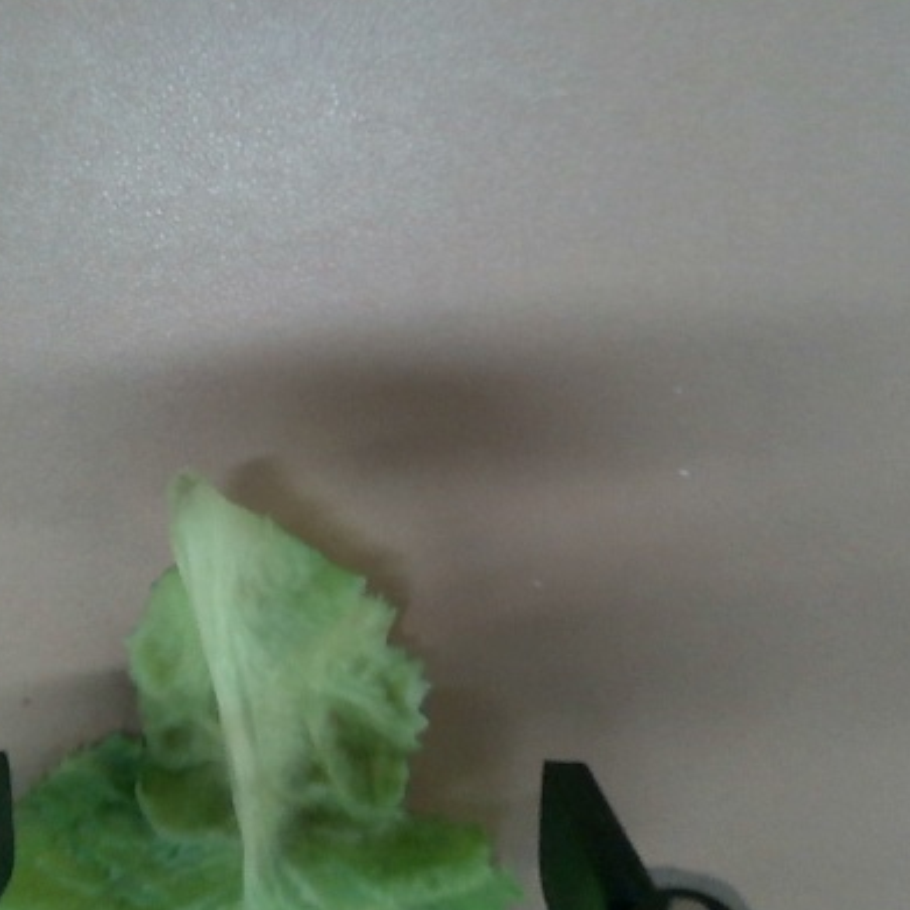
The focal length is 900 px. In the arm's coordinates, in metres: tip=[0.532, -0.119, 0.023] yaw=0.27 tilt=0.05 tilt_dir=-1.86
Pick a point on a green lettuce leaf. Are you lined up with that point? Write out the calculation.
Green lettuce leaf: at (257, 825)
Going straight down, the gripper lands at: (287, 756)
Error right in the image ≈ -0.006 m
Error up in the image ≈ -0.015 m
Image right, in the arm's axes = (cos(yaw), sin(yaw)) = (cos(0.27), sin(0.27)) = (0.964, 0.267)
Image up, in the arm's axes = (-sin(yaw), cos(yaw)) = (-0.267, 0.964)
Move = error right × image right + error up × image up = -0.006 × (0.964, 0.267) + (-0.015) × (-0.267, 0.964) = (-0.002, -0.016) m
New position = tip + move = (0.532, -0.119) + (-0.002, -0.016) = (0.530, -0.135) m
Length of the move = √((-0.002)² + (-0.016)²) = 0.016 m
Lined up (within 0.02 m)? 0.016 < 0.02, so yes
